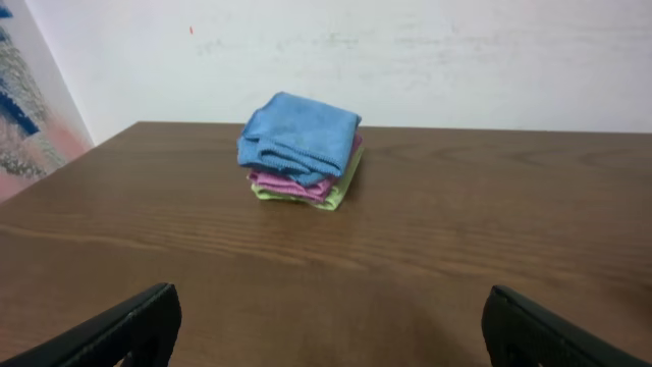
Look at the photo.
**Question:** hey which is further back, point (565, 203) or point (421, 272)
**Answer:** point (565, 203)

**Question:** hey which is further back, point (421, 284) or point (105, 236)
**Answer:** point (105, 236)

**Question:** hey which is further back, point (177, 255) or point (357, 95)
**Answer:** point (357, 95)

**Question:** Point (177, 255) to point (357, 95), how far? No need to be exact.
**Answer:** 44 centimeters

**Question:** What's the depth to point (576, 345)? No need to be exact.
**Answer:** 6 centimeters

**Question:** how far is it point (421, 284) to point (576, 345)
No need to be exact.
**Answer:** 25 centimeters

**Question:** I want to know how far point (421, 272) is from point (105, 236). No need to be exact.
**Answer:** 36 centimeters

